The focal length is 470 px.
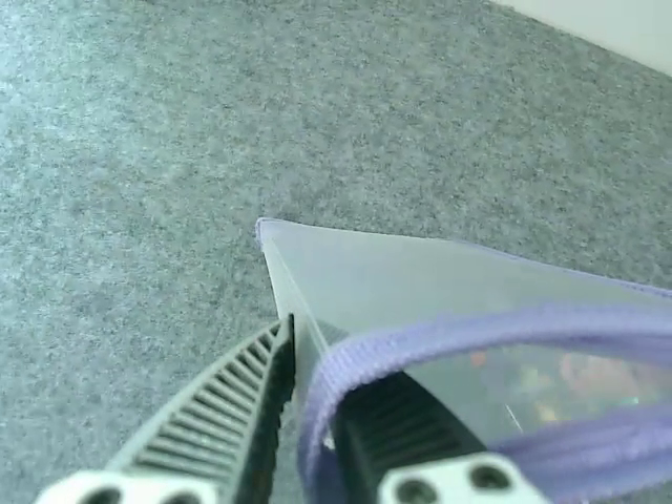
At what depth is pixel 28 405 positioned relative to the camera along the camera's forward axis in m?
0.24

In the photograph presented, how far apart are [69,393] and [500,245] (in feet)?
0.89

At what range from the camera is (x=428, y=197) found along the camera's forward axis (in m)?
0.33

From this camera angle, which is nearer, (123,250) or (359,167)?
(123,250)

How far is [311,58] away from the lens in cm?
36.6

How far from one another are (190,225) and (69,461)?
0.14 metres

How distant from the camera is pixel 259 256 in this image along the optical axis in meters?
0.29

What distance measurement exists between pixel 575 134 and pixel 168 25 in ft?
1.07

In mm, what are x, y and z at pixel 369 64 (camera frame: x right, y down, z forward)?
(27, -147, 374)

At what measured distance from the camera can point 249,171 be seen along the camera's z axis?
0.32 metres

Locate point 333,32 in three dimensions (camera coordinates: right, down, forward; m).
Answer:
(-0.002, -0.176, 0.382)

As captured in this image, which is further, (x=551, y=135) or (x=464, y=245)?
(x=551, y=135)

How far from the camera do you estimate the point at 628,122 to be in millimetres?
397

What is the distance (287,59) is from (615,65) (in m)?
0.30

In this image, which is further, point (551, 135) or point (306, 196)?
point (551, 135)

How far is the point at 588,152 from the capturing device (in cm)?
37.4

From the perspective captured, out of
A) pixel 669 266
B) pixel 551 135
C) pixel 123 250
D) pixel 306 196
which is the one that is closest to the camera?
pixel 123 250

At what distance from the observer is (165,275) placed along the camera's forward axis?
277mm

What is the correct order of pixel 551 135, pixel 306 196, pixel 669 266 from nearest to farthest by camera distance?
pixel 306 196 < pixel 669 266 < pixel 551 135

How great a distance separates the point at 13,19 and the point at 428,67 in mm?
309

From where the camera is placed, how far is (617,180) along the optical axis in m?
0.37

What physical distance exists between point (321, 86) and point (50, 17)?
0.657 feet

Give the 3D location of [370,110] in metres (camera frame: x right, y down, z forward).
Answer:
(0.026, -0.106, 0.355)
